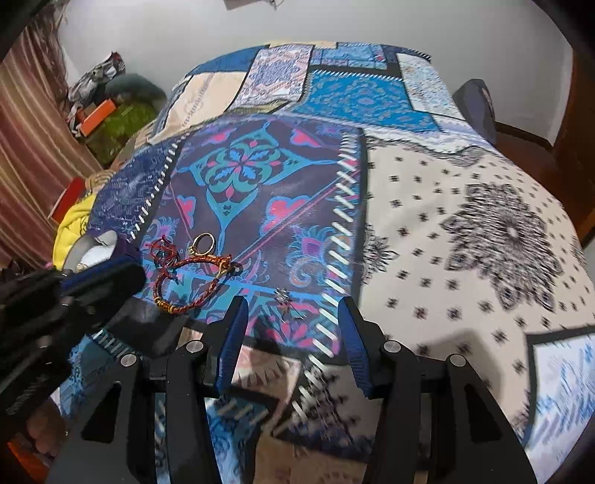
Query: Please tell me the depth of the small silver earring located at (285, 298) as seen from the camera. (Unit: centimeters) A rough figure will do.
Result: 15 centimeters
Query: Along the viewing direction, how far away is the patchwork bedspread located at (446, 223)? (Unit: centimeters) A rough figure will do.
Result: 13 centimeters
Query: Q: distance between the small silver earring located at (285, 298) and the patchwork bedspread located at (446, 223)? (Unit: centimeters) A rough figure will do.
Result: 12 centimeters
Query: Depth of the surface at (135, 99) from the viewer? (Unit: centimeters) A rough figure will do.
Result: 109 centimeters
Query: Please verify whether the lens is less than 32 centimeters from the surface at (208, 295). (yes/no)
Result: Yes
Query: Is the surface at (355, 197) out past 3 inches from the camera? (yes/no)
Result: Yes
